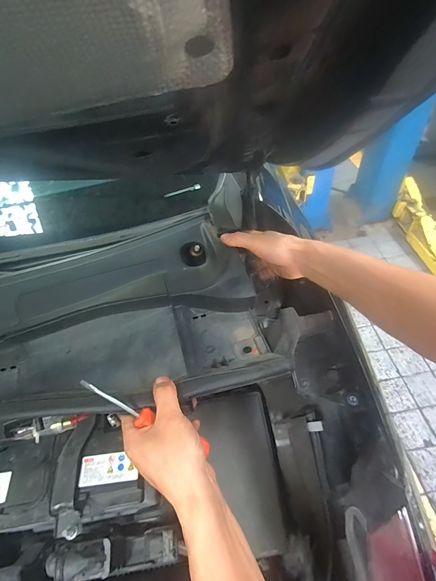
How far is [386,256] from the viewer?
2.058m

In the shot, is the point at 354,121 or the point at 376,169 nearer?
the point at 354,121

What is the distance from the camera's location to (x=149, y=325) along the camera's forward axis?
1.612 ft

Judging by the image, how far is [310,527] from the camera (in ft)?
1.633

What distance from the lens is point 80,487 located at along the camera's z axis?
460mm

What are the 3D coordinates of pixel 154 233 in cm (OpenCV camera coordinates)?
(-12.0, -10.8, 58.4)

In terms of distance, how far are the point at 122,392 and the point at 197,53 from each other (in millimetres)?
369

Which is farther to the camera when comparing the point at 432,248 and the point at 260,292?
the point at 432,248

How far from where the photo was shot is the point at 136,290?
51.1cm

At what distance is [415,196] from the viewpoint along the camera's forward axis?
2182mm

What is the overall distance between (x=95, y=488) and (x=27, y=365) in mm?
214

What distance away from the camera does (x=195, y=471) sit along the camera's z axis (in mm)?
303

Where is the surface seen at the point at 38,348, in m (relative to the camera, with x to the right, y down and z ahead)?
(-0.281, 0.091, 0.482)

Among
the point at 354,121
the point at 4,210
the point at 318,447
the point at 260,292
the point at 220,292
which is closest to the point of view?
the point at 354,121

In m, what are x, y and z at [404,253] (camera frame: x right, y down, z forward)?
(1.225, -0.241, 2.014)

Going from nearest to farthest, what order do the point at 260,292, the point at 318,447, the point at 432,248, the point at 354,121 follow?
1. the point at 354,121
2. the point at 318,447
3. the point at 260,292
4. the point at 432,248

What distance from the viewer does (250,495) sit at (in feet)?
1.531

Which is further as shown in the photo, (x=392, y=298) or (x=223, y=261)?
(x=223, y=261)

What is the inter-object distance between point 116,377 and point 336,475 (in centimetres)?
43.5

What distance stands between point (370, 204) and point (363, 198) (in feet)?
0.223

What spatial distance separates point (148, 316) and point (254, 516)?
13.40 inches

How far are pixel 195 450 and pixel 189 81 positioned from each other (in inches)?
12.99

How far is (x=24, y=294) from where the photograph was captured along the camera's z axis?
495mm
